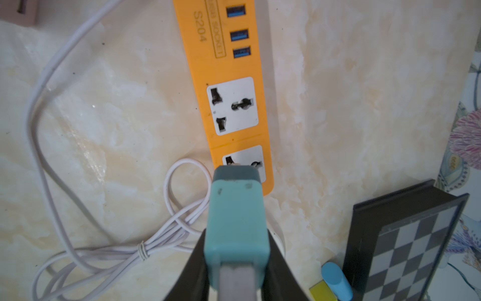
Would the gripper still be short of the orange power strip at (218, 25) after advancing 10 cm in the direction it points?
A) Yes
B) No
B)
For a straight-on approach to the orange power strip, what lateral and vertical repositioning does the gripper need first?
A) left: 1 cm, up: 10 cm
B) left: 1 cm, down: 10 cm
A)
